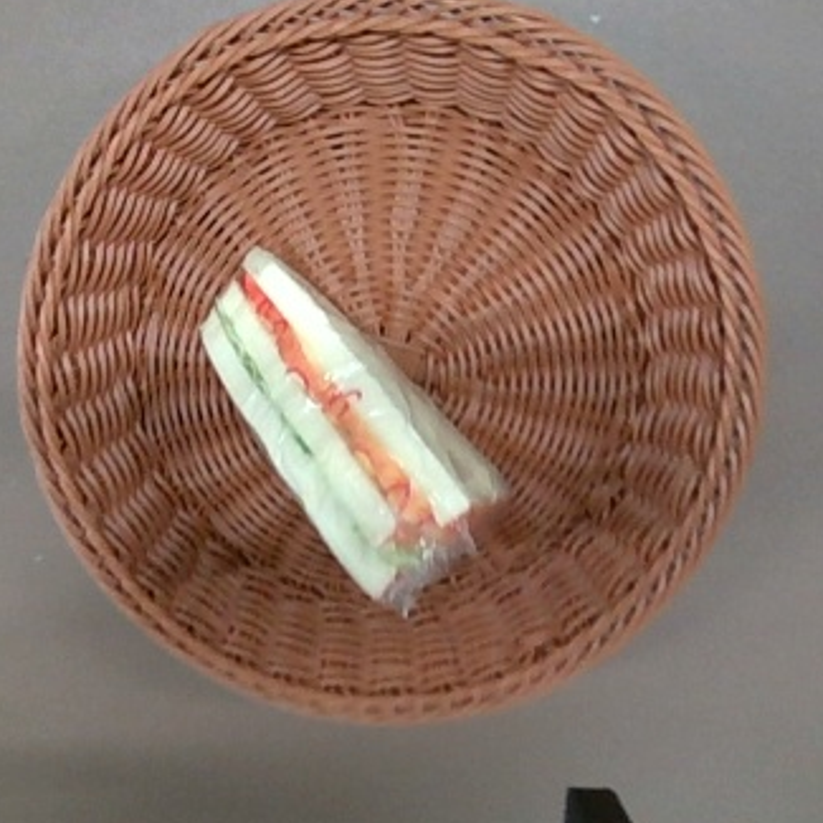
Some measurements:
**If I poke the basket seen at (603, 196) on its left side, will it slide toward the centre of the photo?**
no

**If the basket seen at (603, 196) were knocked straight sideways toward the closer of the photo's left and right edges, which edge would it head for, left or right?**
right

